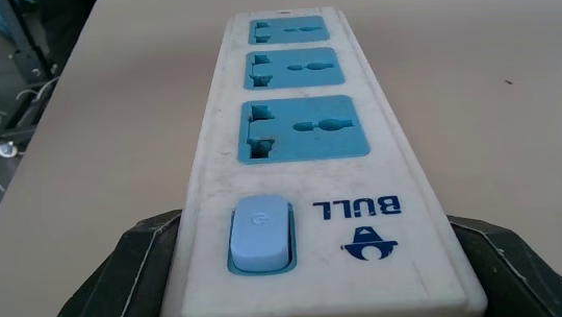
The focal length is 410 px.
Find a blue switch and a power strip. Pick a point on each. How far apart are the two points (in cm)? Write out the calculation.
Blue switch: pixel (261, 234), depth ≈ 7.5 cm
Power strip: pixel (321, 275), depth ≈ 7.2 cm
Gap in the image plane ≈ 1.3 cm
Depth gap = 7.5 - 7.2 = 0.3 cm
Total distance = sqrt(gap in the image plane^2 + depth gap^2) = sqrt(1.3^2 + 0.3^2) = 1.3 cm
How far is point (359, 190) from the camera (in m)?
0.087
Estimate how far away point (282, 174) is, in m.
0.094
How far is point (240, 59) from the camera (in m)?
0.150
